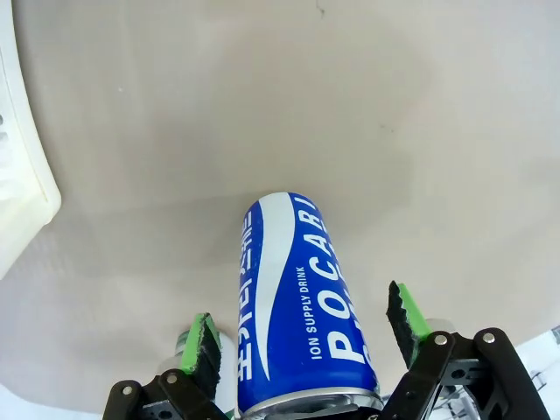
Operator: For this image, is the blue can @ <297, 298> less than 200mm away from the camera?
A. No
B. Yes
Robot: B
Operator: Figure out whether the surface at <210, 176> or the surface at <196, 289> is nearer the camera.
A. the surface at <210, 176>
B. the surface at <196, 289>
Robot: A
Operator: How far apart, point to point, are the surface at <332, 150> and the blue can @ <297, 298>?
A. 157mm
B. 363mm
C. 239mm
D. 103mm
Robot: D
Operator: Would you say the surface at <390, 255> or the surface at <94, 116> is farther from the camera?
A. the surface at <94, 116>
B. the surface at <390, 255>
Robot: B
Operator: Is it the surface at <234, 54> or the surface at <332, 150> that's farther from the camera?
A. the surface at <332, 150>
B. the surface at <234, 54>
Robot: A
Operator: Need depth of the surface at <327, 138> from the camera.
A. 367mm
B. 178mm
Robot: B
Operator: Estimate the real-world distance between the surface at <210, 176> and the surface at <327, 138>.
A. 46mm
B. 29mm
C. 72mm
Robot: C
